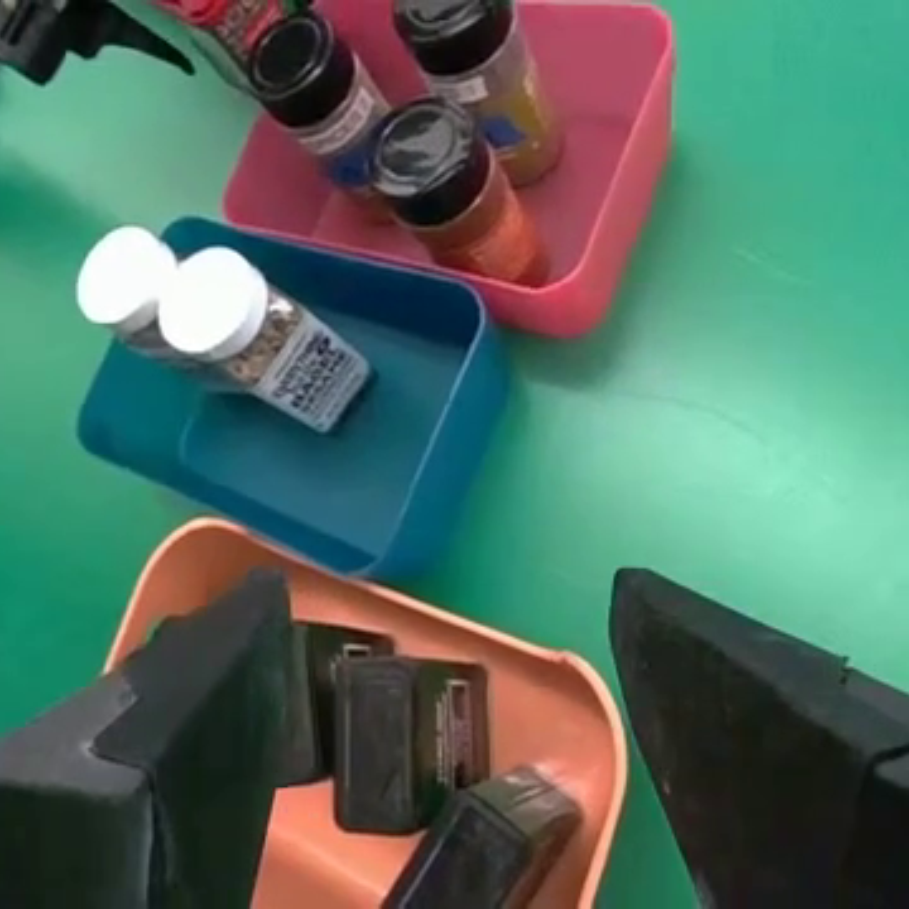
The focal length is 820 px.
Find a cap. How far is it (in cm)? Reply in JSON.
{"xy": [213, 299], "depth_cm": 32.8}
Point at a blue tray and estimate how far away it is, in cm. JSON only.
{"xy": [349, 493], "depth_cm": 40.1}
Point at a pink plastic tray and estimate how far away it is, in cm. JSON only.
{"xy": [602, 46], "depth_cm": 34.7}
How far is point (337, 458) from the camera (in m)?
0.41
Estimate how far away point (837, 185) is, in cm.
33.9
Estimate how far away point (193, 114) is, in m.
0.52
